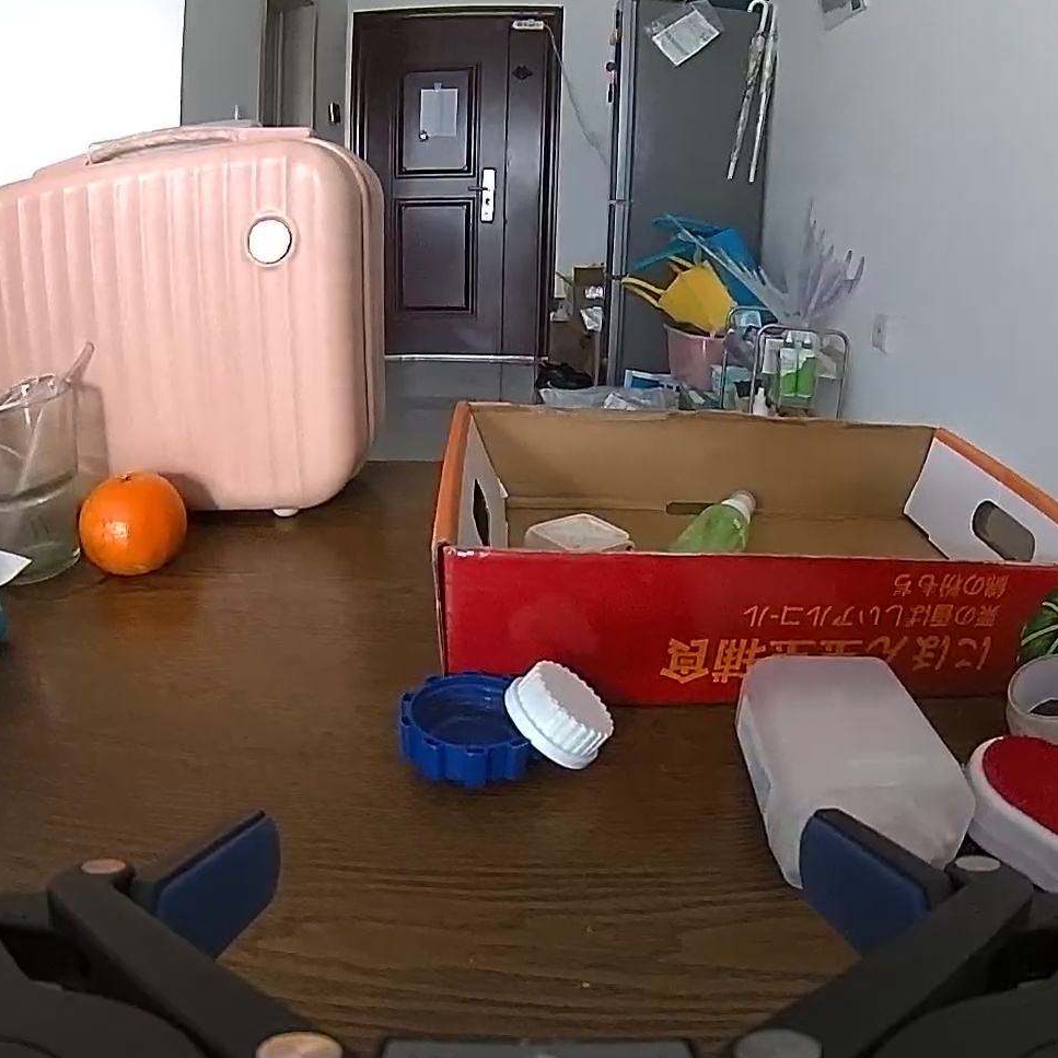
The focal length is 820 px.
Judging by the image, how wide do you think the white ribbed cap @ (555, 708) is? Answer in a sentence.
Answer: My estimate is 3.8 centimetres.
What's the depth of the blue cap @ (457, 733) in this frame? Tell me briefly.
Answer: Estimated at 30.0 centimetres.
